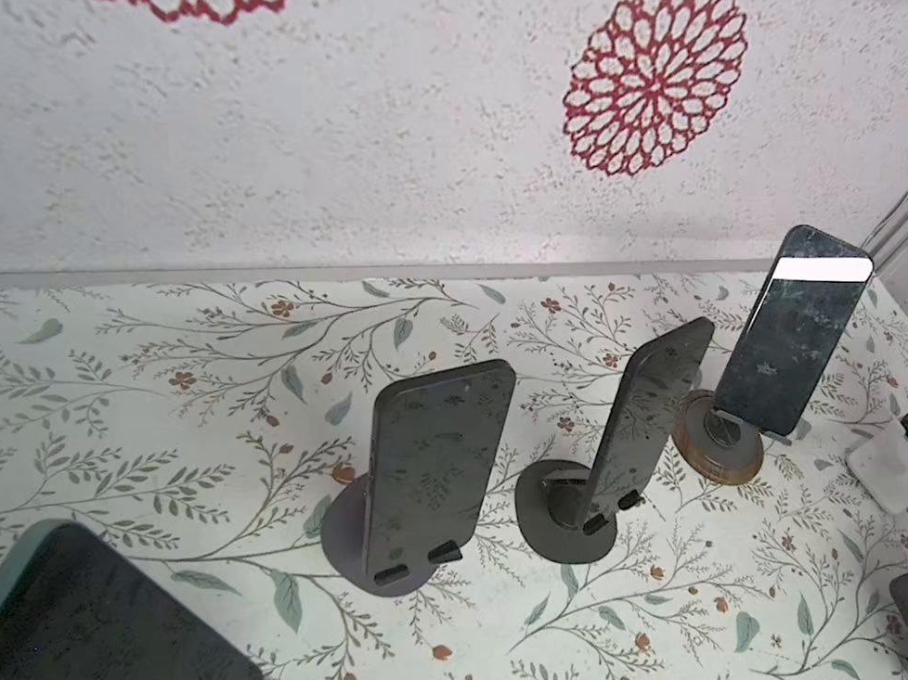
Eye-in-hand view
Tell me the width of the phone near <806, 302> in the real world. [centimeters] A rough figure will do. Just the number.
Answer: 7
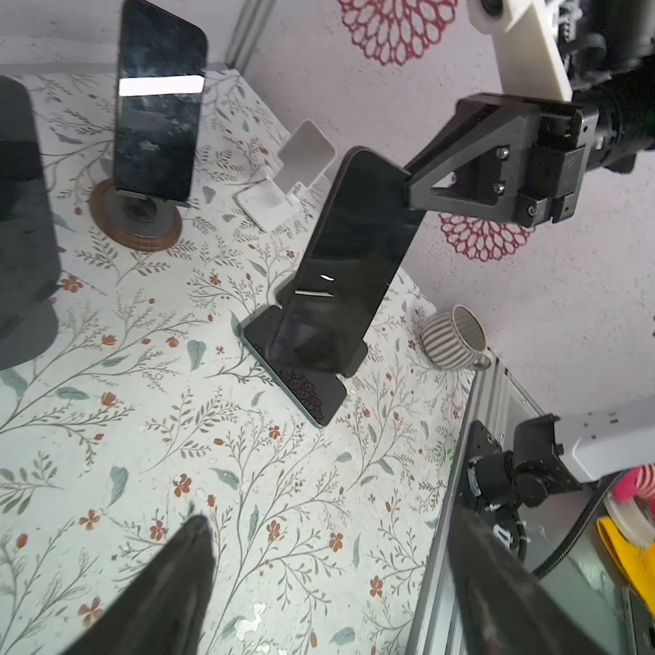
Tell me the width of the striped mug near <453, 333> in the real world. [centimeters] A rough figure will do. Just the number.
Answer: 11
